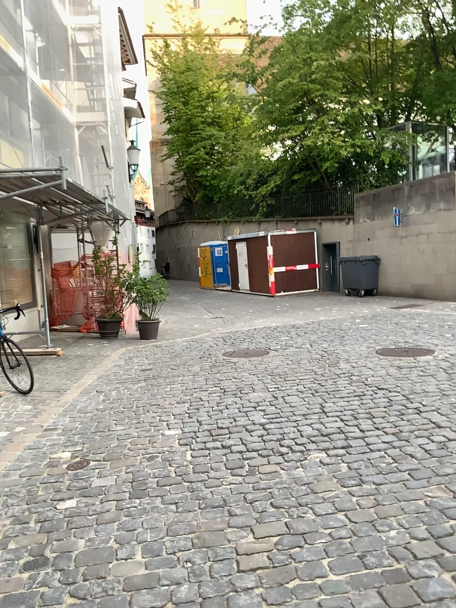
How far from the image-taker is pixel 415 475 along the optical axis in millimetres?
3199

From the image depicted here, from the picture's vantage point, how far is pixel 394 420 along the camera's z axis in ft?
13.8

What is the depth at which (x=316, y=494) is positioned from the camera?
3.05 meters

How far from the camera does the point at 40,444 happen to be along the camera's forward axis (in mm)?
4145

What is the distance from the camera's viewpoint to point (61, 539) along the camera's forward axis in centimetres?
274

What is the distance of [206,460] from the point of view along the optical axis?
3643mm

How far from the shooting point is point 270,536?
2.63m

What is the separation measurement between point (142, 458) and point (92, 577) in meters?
1.34

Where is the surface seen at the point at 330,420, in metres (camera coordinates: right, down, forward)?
(0.86, 1.01, 4.33)

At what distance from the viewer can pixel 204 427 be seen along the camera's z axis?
434 cm

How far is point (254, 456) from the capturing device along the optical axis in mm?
3684

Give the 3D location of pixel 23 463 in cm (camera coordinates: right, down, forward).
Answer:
(-153, 120, 379)

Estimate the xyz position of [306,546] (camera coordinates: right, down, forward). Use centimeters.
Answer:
(39, 122, 253)

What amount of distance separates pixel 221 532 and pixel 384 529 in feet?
2.80
